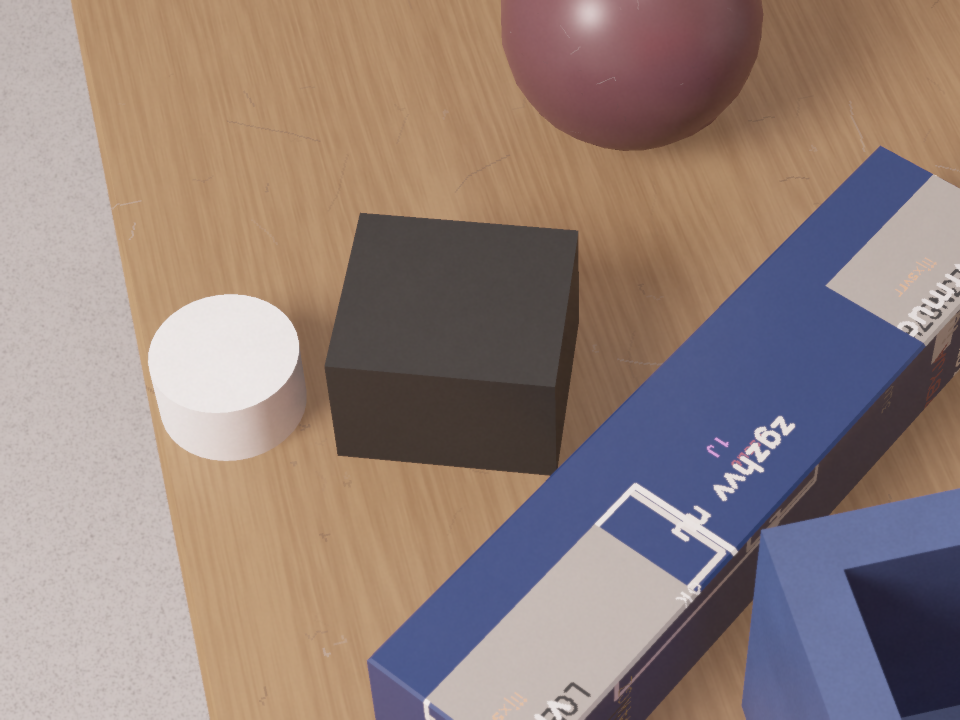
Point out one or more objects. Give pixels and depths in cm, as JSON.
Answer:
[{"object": "block", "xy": [455, 343], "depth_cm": 55.5}]

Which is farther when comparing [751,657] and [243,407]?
[243,407]

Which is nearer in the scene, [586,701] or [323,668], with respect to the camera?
[586,701]

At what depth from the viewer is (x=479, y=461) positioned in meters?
0.574

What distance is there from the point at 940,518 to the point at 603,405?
0.440 feet

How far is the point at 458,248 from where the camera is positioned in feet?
1.882

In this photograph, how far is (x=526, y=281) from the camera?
566 millimetres

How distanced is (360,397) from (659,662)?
103mm

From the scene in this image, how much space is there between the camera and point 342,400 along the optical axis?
0.562 m

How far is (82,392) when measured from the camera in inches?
56.69

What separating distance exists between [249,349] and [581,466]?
0.322 ft

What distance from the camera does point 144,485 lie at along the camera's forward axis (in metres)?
1.393

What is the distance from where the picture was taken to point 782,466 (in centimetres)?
53.3

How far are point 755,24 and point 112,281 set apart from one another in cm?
94.4

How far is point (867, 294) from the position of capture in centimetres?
56.4

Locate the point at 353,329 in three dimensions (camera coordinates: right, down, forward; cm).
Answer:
(-3.2, -0.8, 55.8)

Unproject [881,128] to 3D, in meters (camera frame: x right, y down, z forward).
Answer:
(0.116, -0.067, 0.646)

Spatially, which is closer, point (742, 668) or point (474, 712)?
point (474, 712)
